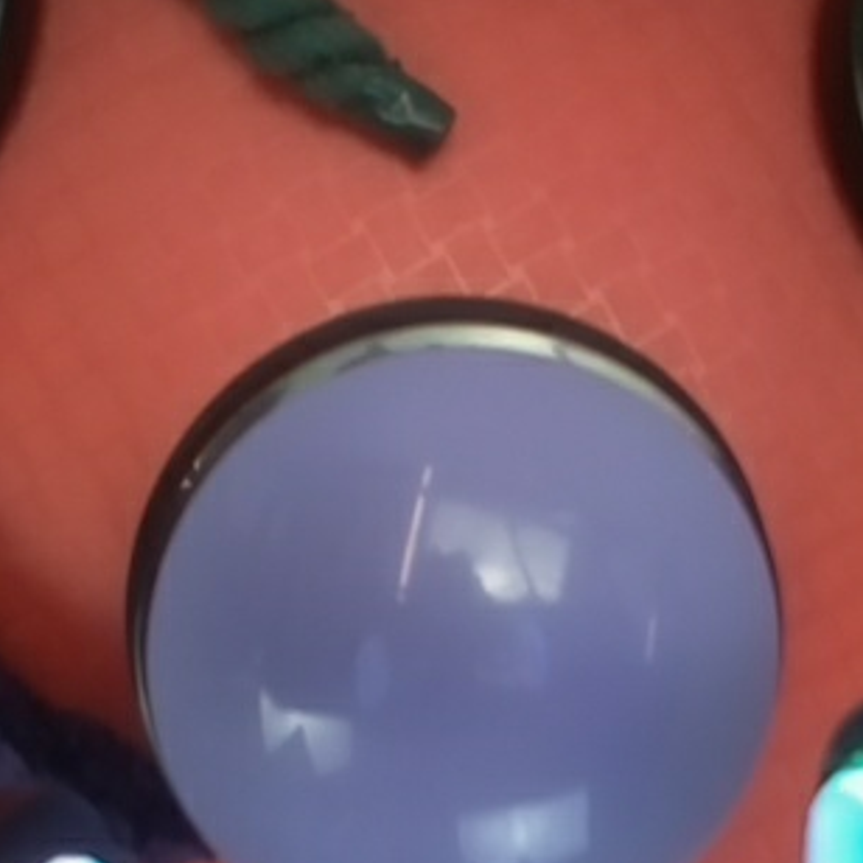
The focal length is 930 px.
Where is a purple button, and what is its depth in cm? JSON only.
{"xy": [458, 665], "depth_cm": 9.9}
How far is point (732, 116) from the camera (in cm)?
13.3
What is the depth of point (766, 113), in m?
0.133
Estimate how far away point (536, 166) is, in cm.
13.0
